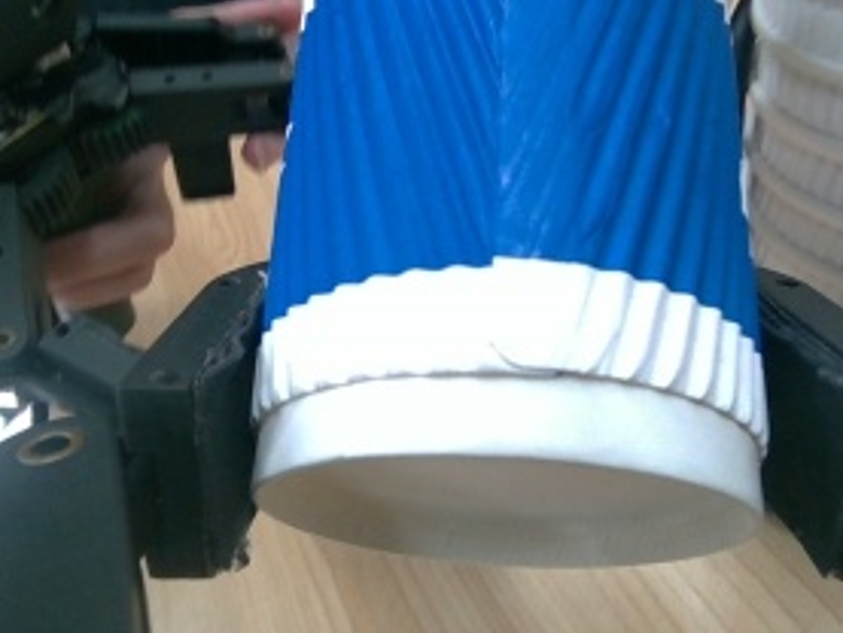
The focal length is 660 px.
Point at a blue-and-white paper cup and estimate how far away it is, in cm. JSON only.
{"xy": [512, 412], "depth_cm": 5.8}
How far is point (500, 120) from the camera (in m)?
0.07
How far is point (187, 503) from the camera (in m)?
0.07
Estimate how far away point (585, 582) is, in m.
0.19
